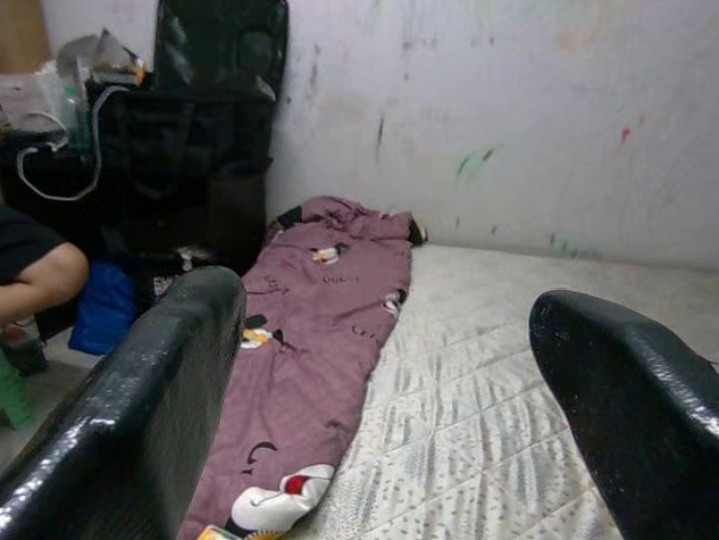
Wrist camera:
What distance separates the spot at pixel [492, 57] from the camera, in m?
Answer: 1.289 meters or so.
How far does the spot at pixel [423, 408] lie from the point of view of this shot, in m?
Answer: Looks like 0.714 meters.
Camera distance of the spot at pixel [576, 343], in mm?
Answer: Estimated at 84 millimeters.
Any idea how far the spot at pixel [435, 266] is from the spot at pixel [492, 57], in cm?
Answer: The distance is about 60.9 centimeters.
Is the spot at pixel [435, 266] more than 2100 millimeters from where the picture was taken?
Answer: No.
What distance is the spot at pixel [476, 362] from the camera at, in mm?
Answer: 843 millimeters from the camera.
